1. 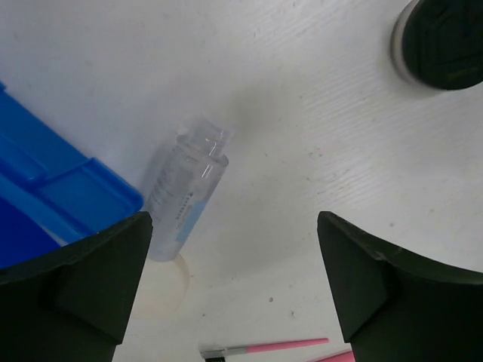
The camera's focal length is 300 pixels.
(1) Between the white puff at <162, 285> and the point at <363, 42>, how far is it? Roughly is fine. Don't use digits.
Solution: Ten inches
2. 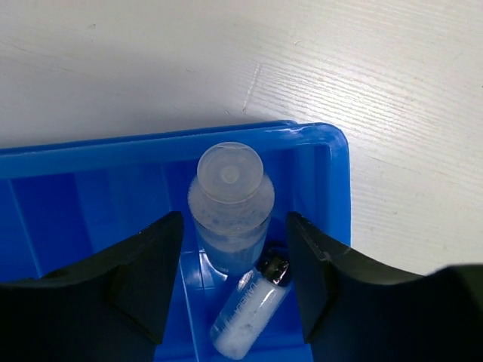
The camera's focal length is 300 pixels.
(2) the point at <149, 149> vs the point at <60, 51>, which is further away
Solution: The point at <60, 51>
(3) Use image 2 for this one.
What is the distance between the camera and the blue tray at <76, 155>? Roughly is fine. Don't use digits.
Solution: Five inches
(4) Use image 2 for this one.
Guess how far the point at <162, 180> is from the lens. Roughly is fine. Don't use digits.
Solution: Nine inches
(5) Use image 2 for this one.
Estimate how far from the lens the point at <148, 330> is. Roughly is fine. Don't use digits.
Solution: Four inches
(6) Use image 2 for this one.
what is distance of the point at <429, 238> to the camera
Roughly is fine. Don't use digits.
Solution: Nine inches
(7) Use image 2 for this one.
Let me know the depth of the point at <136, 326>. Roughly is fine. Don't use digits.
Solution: Three inches
